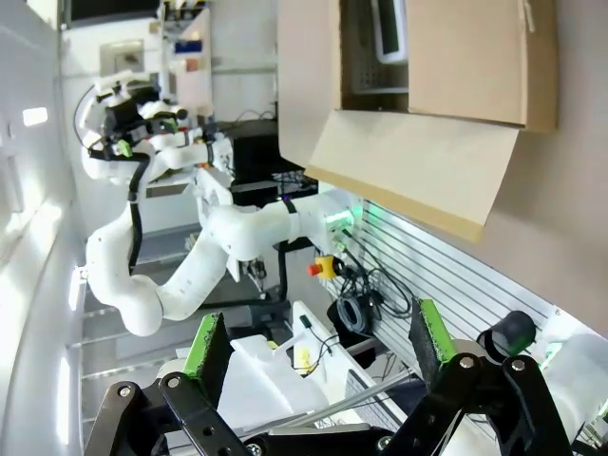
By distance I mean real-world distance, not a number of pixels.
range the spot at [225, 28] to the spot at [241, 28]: 0.17 m
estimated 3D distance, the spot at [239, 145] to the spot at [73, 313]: 3.30 m
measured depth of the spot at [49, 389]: 2.28 m
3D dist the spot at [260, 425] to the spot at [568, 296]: 0.82 m
